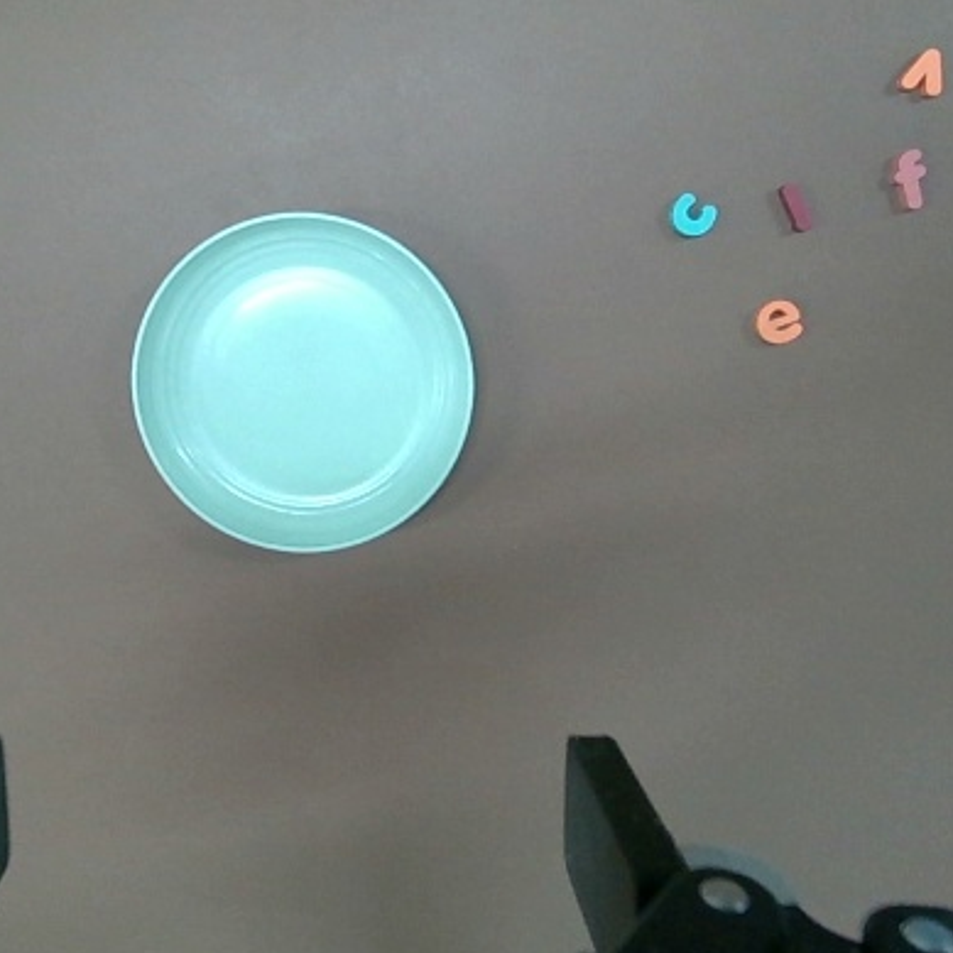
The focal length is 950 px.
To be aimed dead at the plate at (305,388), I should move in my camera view up.
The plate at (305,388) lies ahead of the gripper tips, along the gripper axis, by forty-one centimetres.
